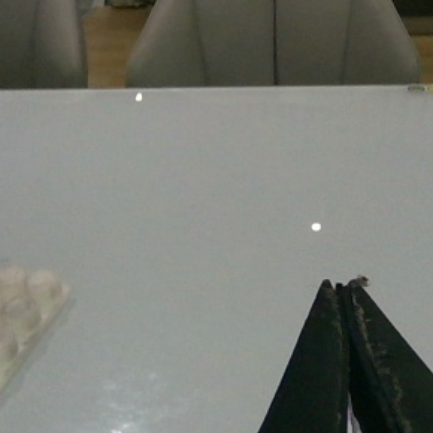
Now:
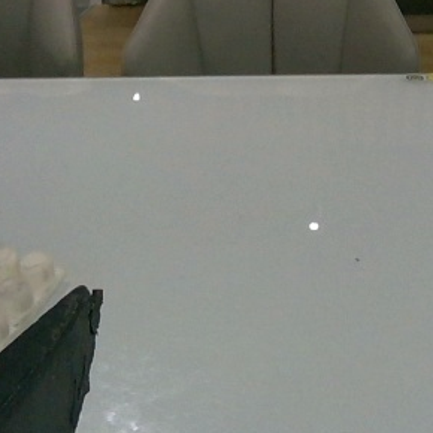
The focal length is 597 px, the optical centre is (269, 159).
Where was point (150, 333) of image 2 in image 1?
[155, 351]
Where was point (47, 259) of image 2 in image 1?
[54, 276]
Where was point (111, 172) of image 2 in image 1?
[116, 186]
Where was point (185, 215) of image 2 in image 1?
[190, 230]
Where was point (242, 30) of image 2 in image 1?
[245, 40]
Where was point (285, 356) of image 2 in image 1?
hidden
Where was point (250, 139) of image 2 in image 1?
[253, 152]
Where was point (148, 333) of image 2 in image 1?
[154, 351]
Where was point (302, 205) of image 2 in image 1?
[304, 220]
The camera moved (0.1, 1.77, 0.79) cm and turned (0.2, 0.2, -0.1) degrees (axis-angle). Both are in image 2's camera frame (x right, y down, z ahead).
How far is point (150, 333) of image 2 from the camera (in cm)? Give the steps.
Same point in image 1: (155, 351)
Lens distortion: small
Without the rotation = (155, 351) rotated by (-0.2, -0.2, 0.1) degrees = (152, 353)
Shift in y = 353 − 333 = 20 px
Pixels from centre = 353 − 159 = 194 px
Depth = (focal length × move down − pixels from centre × move ahead) / shift = (597 × 1.77 − 194 × 0.79) / 20 = (1056.69 − 153.26) / 20 = 903.43 / 20 = 45.2 cm
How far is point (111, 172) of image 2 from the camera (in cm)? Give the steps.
Same point in image 1: (116, 186)
Lens distortion: small
Without the rotation = (116, 186) rotated by (-0.2, -0.2, 0.1) degrees = (114, 188)
Shift in y = 188 − 172 = 16 px
Pixels from centre = 188 − 159 = 29 px
Depth = (focal length × move down − pixels from centre × move ahead) / shift = (597 × 1.77 − 29 × 0.79) / 16 = (1056.69 − 22.91) / 16 = 1033.78 / 16 = 64.6 cm
